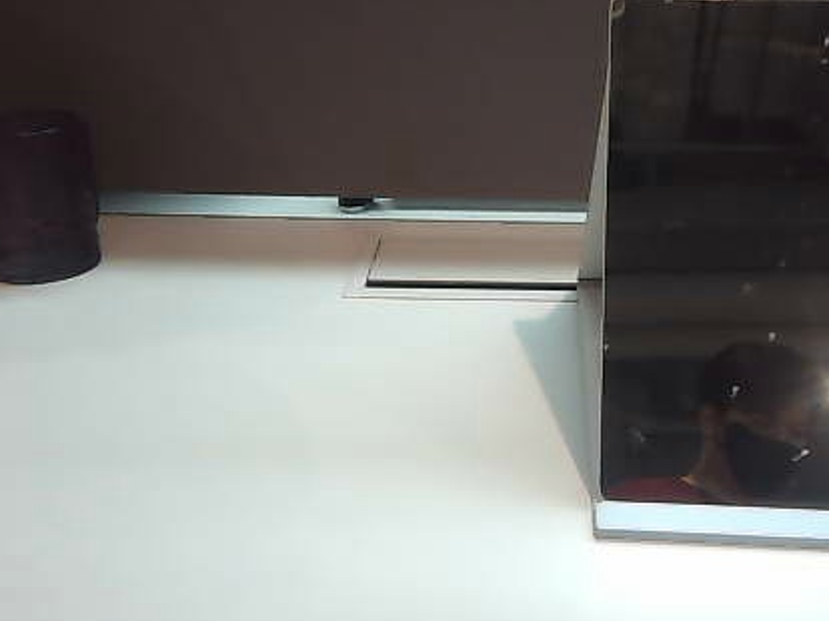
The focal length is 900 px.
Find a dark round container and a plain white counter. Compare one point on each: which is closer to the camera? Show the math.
Dark round container: pixel (27, 197), depth ≈ 58.3 cm
Plain white counter: pixel (143, 529), depth ≈ 37.6 cm
Depths: 37.6 < 58.3
Answer: plain white counter
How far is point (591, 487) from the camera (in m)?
0.404
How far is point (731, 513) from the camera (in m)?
0.380
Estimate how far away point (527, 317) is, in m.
0.564
